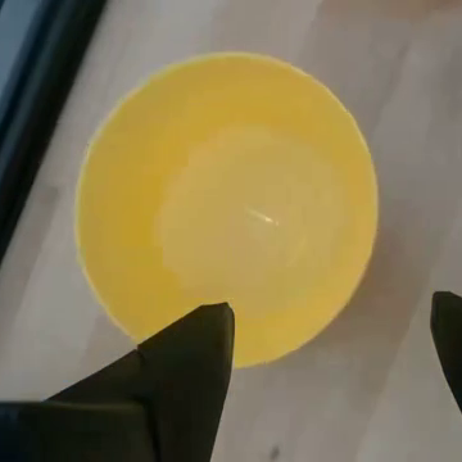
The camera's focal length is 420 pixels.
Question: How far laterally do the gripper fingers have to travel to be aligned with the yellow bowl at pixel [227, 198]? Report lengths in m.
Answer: left by 0.041 m

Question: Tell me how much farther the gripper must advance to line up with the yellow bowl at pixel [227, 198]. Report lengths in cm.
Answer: 10.0 cm

